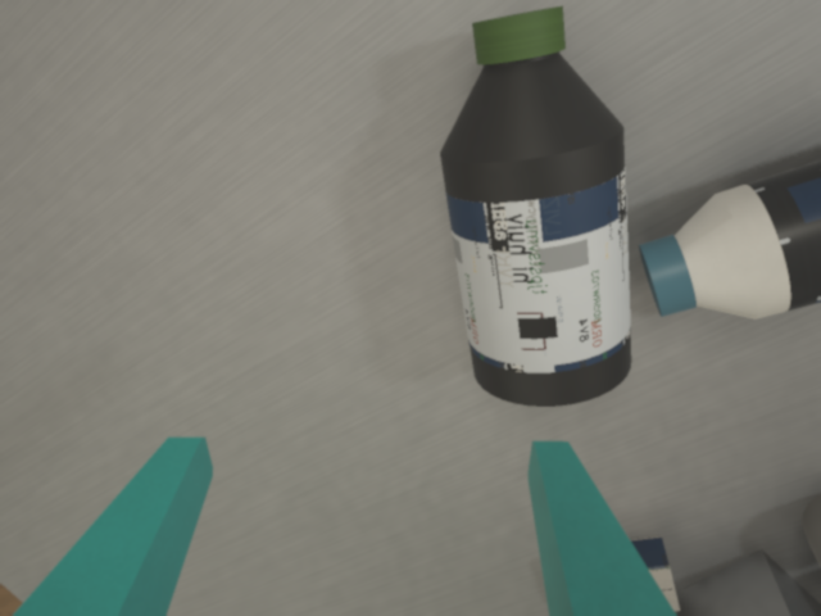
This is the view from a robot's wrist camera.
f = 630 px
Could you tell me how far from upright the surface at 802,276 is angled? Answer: 84 degrees
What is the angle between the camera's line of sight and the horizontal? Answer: 62 degrees
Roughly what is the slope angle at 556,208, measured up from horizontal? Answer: 12 degrees
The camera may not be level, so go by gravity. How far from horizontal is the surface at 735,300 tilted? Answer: 38 degrees
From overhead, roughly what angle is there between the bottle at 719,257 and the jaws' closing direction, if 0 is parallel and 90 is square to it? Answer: 23 degrees
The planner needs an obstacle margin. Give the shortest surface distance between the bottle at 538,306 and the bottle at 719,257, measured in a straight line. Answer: 0.6 cm
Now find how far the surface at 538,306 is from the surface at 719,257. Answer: 6.8 cm
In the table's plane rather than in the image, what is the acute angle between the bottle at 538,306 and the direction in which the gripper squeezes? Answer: 80 degrees
